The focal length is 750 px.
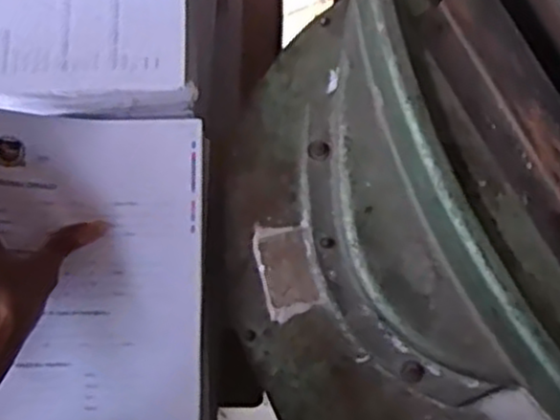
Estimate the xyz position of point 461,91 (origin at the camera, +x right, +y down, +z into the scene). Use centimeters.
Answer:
(13.3, -8.6, 54.4)

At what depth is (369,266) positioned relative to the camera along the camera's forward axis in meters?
0.575

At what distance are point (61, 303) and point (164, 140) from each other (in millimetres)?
151

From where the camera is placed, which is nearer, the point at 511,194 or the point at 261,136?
the point at 511,194

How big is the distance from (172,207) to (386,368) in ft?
0.688

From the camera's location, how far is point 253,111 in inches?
24.11

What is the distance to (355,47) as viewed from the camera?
0.613 meters

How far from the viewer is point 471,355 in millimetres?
559

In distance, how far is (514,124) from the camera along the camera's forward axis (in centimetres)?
53.5

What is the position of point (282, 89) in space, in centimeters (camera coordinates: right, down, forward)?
(0.3, -10.2, 63.1)

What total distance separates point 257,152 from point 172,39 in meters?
0.111

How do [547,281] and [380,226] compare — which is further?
[380,226]

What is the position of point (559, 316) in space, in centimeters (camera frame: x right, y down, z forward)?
(19.5, 7.4, 51.6)

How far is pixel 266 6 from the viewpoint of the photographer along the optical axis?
35.06 inches

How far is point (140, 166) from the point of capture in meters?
0.599

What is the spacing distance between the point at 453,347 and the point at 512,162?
0.146 metres

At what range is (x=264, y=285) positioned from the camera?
0.594 m

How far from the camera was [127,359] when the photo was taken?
0.566 meters

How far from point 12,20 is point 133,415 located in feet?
1.077

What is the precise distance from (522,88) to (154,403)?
34.8 centimetres
